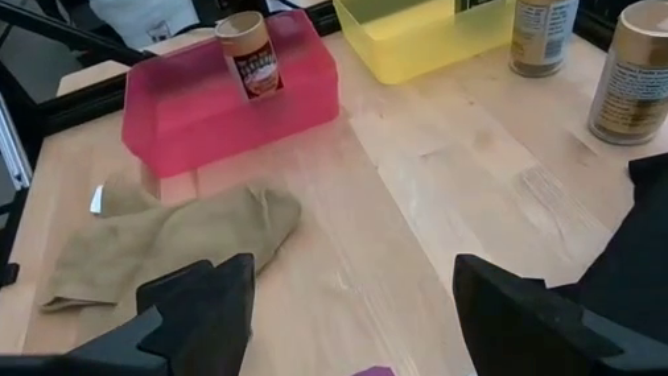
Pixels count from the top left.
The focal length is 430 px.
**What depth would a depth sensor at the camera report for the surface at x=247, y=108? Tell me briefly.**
467 millimetres, roughly.

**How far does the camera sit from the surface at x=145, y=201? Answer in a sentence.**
The depth is 461 millimetres.

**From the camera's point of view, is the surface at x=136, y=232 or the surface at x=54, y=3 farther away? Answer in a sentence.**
My answer is the surface at x=54, y=3.

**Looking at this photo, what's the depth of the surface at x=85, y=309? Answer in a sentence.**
The surface at x=85, y=309 sits about 389 millimetres away.

